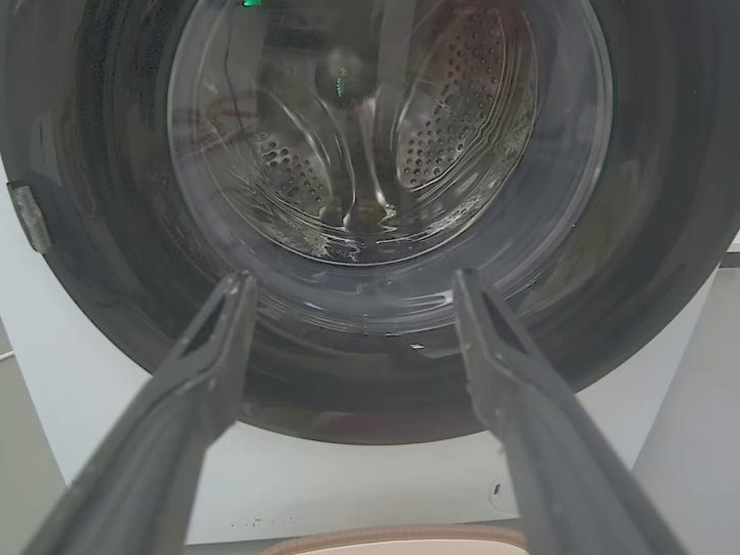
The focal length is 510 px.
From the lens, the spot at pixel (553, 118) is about 15.4 inches away.
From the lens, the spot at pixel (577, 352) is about 15.7 inches away.
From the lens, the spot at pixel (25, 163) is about 12.1 inches away.
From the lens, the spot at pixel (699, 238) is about 14.0 inches away.
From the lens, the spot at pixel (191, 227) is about 14.9 inches away.
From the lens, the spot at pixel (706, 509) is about 26.3 inches away.
